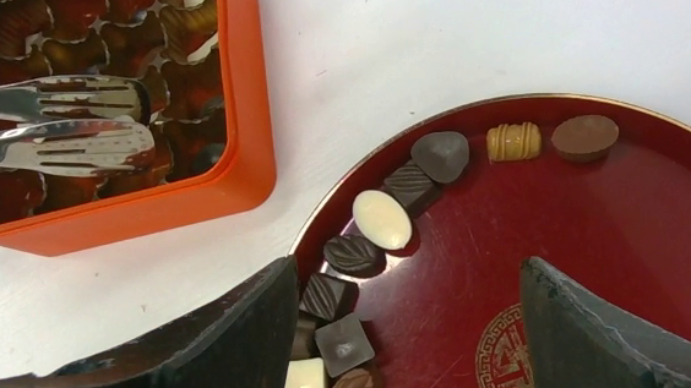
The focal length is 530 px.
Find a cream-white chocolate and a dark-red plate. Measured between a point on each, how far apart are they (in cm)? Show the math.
Cream-white chocolate: at (381, 217), depth ≈ 30.3 cm
Dark-red plate: at (662, 223), depth ≈ 29.4 cm
Offset in the image plane ≈ 15.7 cm
Depth offset = 30.3 − 29.4 = 0.9 cm
Total distance = √(offset in the image plane² + depth offset²) = √(15.7² + 0.9²) = 15.7 cm
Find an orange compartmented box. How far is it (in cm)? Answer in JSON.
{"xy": [142, 12], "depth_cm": 36.1}
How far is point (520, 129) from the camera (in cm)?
30.9
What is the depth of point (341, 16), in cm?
37.7
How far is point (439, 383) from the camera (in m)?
0.288
